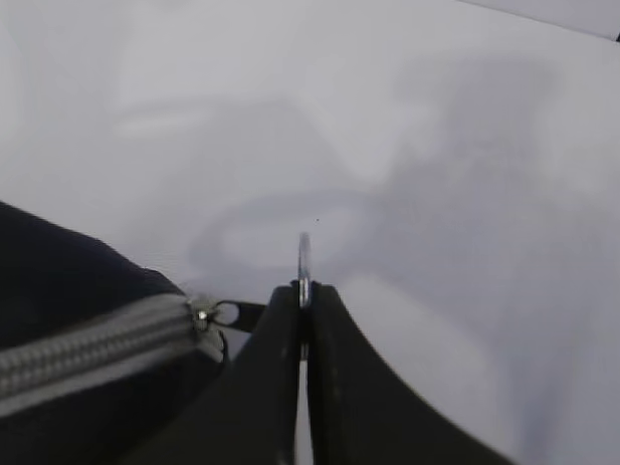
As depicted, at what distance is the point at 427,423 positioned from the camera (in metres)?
0.067

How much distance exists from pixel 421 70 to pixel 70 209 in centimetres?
25.1

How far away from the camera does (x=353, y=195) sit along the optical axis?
298 mm

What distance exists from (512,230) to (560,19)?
0.171 m

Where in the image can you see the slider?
(201,314)

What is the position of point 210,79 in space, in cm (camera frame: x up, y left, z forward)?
(11.2, 7.3, 35.8)

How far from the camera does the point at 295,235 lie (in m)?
0.291

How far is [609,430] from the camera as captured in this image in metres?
0.226

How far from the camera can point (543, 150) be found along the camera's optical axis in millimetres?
296

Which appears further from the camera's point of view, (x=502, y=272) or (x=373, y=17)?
(x=373, y=17)

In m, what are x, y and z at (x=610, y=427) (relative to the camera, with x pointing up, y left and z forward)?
(-0.087, -0.135, 0.226)

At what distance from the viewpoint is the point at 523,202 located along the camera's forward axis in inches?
11.12

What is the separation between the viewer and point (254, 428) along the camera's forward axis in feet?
0.216

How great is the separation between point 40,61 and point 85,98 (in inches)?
2.61

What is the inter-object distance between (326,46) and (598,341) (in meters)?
0.257

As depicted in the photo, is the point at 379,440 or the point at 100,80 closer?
the point at 379,440

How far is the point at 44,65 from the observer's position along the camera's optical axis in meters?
0.388

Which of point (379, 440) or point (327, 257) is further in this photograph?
point (327, 257)
